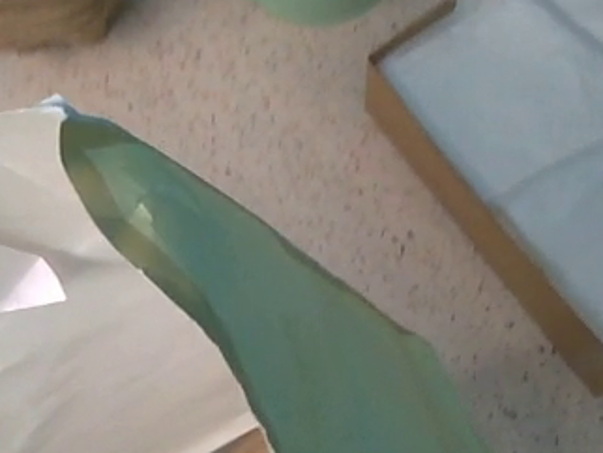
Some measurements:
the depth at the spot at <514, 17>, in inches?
Its depth is about 15.7 in.
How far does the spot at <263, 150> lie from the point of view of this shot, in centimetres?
42.9 cm or so.
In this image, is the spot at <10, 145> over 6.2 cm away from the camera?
Yes.
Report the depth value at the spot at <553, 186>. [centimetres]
That's 36.3 cm.
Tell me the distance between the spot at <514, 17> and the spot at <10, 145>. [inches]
Somewhere around 13.7 in.
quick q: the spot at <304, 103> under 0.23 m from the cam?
No.
